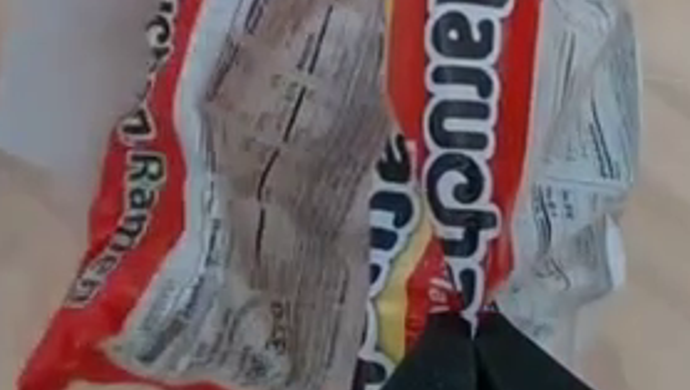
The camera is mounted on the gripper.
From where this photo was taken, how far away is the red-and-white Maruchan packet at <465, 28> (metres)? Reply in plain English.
The red-and-white Maruchan packet at <465, 28> has a depth from the camera of 0.117 metres.

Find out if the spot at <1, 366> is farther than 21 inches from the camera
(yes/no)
no

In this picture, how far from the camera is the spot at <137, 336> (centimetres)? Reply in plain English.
The spot at <137, 336> sits 16.5 centimetres from the camera.

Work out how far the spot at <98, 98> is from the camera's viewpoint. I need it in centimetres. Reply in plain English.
In camera coordinates, the spot at <98, 98> has a depth of 26.9 centimetres.

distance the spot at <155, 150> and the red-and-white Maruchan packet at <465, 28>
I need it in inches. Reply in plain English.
The 3D distance between the spot at <155, 150> and the red-and-white Maruchan packet at <465, 28> comes to 3.4 inches.

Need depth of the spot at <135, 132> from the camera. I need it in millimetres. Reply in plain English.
Seen from the camera, the spot at <135, 132> lies at a depth of 181 millimetres.

